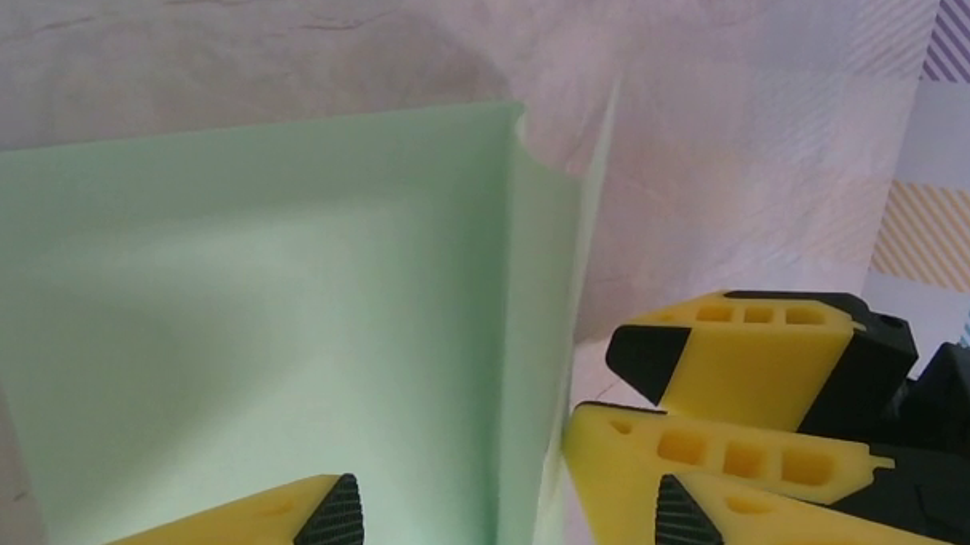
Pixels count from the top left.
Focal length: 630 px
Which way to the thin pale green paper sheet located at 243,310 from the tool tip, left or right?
left
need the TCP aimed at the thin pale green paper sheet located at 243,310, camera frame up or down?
up
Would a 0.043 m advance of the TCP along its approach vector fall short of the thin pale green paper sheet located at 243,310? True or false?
false
